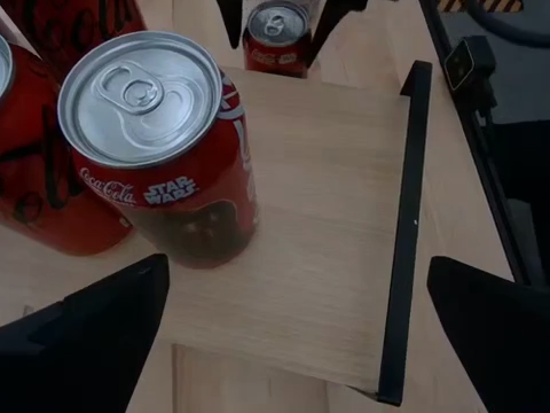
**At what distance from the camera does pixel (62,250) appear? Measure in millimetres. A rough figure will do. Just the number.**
211

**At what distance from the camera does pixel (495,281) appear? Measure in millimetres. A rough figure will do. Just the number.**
87

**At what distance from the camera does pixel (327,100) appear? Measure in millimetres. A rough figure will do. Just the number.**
272

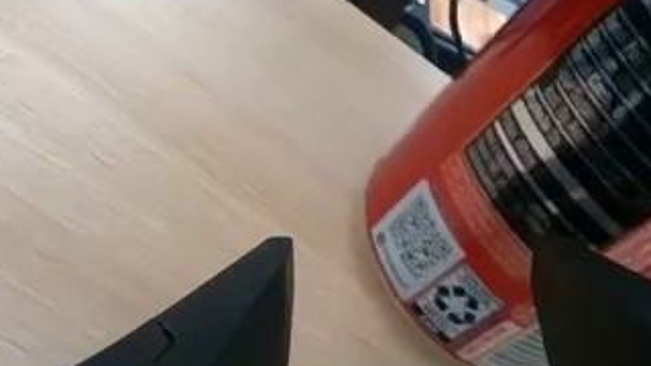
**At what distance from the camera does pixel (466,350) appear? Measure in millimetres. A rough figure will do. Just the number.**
147

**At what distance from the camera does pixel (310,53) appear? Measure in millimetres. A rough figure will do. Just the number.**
190

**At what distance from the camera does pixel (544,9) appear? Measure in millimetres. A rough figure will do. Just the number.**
123

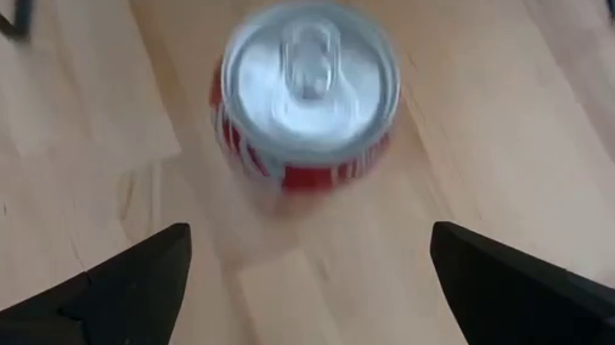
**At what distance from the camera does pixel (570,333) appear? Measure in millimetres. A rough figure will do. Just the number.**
66

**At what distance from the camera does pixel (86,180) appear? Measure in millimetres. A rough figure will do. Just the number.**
221

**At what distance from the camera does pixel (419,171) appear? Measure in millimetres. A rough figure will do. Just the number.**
244

